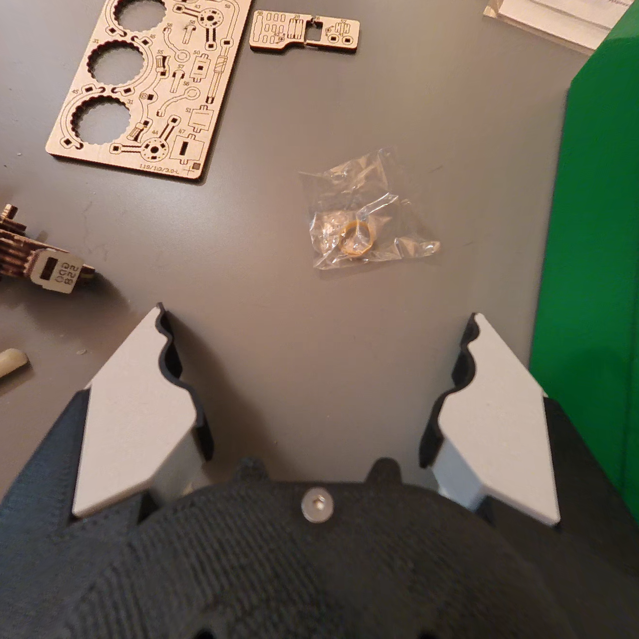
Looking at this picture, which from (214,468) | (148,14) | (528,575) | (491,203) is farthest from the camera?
(148,14)

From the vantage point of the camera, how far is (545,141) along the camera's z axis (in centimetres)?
16.1

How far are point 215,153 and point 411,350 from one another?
158 mm

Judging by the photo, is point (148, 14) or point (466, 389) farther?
point (148, 14)

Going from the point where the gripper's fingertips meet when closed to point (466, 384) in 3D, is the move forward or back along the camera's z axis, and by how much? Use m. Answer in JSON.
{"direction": "back", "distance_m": 0.069}

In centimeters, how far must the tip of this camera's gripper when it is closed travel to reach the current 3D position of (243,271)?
4.3

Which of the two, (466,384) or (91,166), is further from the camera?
(91,166)

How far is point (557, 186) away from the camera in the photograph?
152mm

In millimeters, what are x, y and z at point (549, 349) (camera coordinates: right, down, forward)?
(107, 14, 125)

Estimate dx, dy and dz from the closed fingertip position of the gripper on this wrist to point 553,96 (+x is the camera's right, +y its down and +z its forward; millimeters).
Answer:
(145, -124, 14)

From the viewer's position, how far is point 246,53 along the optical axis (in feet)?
0.560

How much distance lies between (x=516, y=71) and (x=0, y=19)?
0.331m

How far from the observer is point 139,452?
2.44 inches

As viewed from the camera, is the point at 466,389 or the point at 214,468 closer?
the point at 466,389

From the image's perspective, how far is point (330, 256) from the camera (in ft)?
0.483

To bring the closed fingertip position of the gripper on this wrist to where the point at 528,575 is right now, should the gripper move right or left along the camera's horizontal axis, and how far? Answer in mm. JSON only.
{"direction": "right", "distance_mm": 32}

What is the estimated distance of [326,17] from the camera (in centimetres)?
17.2

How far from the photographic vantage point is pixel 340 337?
0.139 metres

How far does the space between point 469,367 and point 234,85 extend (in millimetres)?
206

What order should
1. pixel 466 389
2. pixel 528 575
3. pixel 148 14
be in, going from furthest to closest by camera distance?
pixel 148 14
pixel 466 389
pixel 528 575

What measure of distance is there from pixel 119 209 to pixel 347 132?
0.139m

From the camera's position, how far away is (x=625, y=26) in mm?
132

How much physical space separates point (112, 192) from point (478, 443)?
0.206 meters

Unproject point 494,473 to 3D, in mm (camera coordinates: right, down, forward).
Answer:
(38, 34, 59)

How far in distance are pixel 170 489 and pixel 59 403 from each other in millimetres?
117

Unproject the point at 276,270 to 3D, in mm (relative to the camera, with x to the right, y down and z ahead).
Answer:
(-24, -27, 146)

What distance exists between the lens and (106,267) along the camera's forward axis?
0.144 metres
